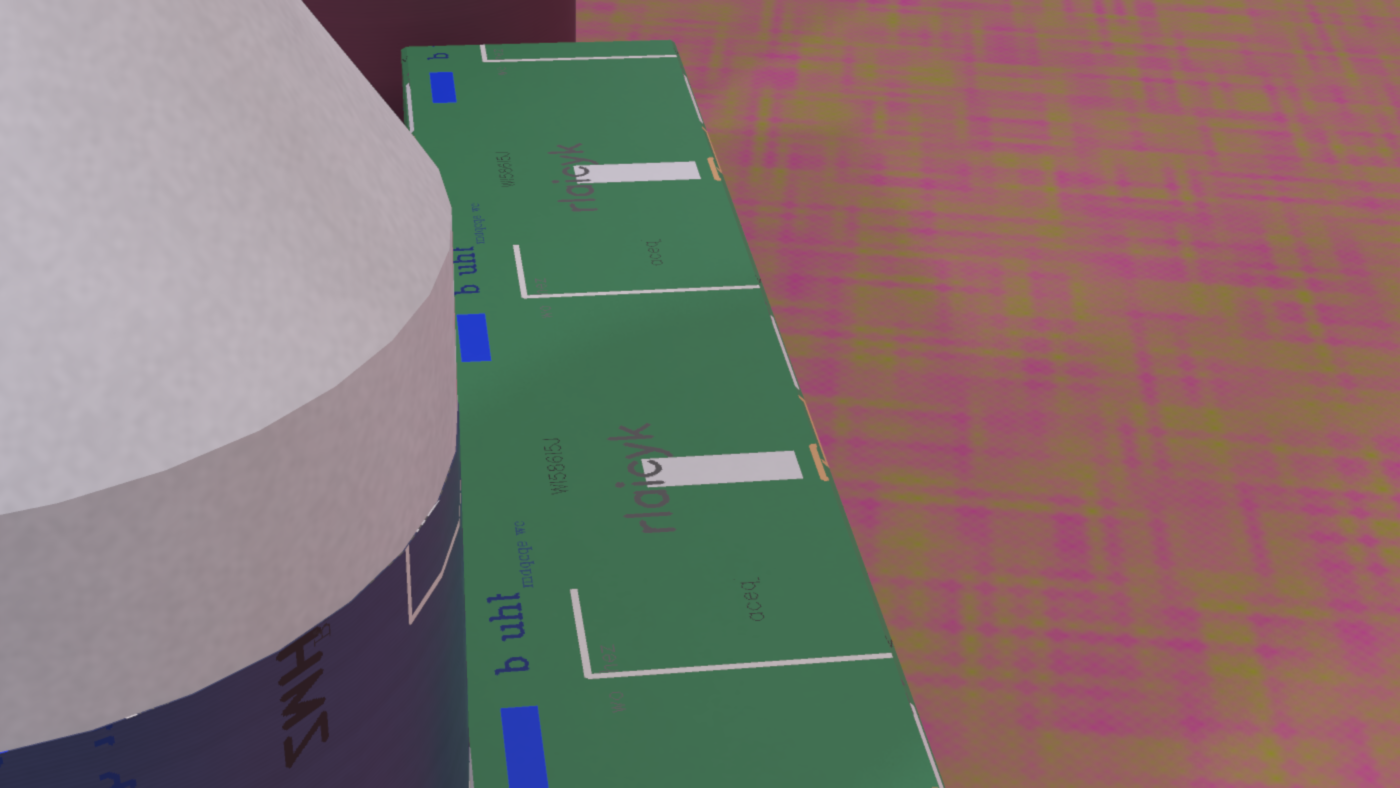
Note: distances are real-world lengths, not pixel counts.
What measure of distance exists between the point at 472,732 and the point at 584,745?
10mm

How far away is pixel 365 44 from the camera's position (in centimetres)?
33.4

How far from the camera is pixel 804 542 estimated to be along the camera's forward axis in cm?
21.9

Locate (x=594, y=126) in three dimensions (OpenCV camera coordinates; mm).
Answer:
(-15, -38, 304)

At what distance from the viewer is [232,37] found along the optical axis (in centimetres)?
11.8

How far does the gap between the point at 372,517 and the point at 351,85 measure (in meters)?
0.027

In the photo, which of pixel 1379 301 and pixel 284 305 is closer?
pixel 284 305

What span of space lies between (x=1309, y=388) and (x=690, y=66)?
148mm

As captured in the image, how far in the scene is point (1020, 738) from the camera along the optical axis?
0.824 ft

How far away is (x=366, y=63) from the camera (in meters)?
0.335

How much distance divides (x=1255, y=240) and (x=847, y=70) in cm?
9.4

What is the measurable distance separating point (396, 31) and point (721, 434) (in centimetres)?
12.5

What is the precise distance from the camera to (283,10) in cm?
12.6

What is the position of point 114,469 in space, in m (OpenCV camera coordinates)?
(-0.030, 0.004, 0.108)

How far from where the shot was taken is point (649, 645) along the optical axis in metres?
0.204

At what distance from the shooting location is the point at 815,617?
209 millimetres

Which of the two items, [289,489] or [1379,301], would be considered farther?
[1379,301]

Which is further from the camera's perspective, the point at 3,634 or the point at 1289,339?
the point at 1289,339

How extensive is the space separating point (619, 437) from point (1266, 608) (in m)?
0.093

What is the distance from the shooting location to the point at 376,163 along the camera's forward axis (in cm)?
12.7

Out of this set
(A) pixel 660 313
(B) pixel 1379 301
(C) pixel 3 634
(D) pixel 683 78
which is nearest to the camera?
(C) pixel 3 634

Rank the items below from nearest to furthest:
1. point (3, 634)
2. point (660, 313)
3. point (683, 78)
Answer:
point (3, 634)
point (660, 313)
point (683, 78)

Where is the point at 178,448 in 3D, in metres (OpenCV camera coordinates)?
(-0.027, 0.003, 0.110)
